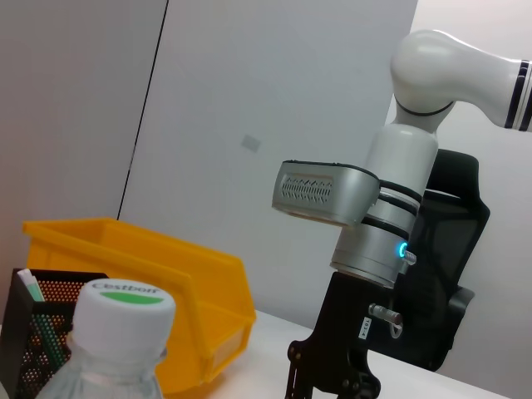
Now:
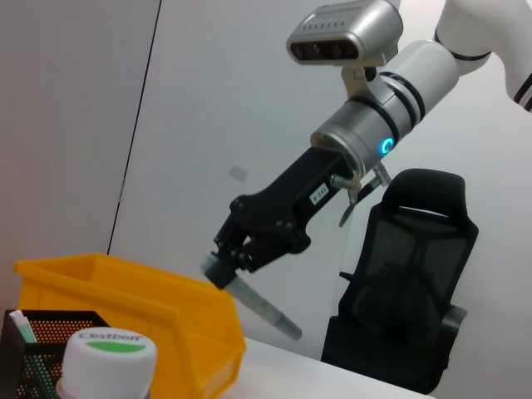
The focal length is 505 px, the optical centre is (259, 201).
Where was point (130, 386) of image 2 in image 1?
[147, 341]
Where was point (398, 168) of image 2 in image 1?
hidden
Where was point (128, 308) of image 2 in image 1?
[138, 272]
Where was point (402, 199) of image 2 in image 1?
hidden
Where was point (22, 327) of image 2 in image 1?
[30, 286]
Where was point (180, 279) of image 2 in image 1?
[191, 247]
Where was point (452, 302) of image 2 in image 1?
[460, 284]
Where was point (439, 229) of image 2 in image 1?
[450, 210]
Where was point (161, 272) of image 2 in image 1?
[172, 238]
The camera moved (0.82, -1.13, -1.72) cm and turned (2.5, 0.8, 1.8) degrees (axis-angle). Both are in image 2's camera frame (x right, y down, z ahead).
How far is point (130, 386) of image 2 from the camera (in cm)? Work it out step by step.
Same point in image 1: (147, 341)
Lens distortion: small
With the camera's turn undone = (147, 341) rotated by (-2.5, -0.8, -1.8) degrees = (143, 369)
Disparity in y = 369 - 386 = -17 px
Pixels from centre = 369 - 201 = 168 px
Depth = (focal length · move down - pixels from centre · move ahead) / disparity = (505 · (-1.13) - 168 · (-1.72)) / (-17) = (-570.65 - (-288.96)) / (-17) = -281.69 / (-17) = 16.6 cm
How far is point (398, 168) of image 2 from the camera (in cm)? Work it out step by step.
Same point in image 1: hidden, so can't triangulate
Estimated depth ≈ 243.7 cm
